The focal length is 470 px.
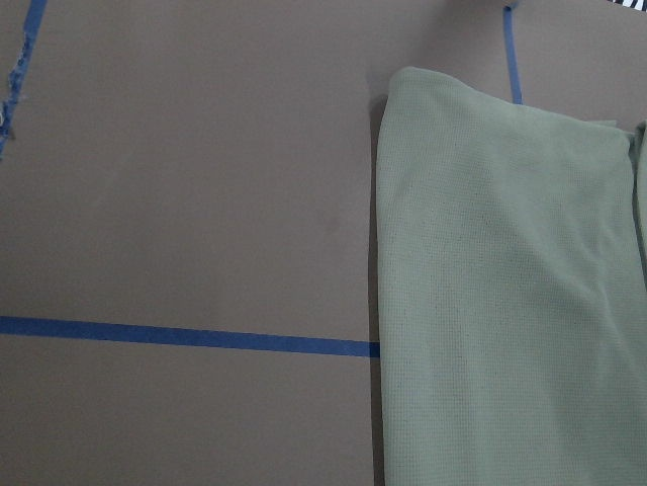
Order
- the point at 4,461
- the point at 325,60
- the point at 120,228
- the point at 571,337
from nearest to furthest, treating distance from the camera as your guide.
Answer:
the point at 4,461 < the point at 120,228 < the point at 571,337 < the point at 325,60

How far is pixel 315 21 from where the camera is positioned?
1.299ft

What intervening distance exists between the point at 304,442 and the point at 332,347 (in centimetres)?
6.0

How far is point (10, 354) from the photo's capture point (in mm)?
259

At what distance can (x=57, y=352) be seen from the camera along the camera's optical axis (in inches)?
10.45

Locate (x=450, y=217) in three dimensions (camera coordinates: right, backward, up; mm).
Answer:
(97, -362, 22)

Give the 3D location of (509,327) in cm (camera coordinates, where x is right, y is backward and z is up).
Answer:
(13.5, -34.3, -6.0)

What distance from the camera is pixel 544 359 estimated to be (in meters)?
0.341

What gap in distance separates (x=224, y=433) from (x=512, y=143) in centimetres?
32.2

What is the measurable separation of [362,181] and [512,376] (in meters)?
0.175

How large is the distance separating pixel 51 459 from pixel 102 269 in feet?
0.349

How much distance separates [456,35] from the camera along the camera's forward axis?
0.434 m

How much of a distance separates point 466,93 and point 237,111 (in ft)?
0.639

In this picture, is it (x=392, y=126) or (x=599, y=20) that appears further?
(x=599, y=20)

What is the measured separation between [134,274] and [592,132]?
41.3 centimetres

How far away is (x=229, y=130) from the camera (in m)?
0.341

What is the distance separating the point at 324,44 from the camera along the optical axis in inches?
15.35

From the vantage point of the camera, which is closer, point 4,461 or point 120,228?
point 4,461

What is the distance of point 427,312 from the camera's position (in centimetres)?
32.9

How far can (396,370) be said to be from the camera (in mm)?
309

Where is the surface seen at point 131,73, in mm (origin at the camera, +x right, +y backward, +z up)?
(-137, -336, 123)

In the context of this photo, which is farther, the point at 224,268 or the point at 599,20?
the point at 599,20

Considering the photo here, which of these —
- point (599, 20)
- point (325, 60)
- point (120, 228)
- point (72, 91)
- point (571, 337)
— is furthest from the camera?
point (599, 20)
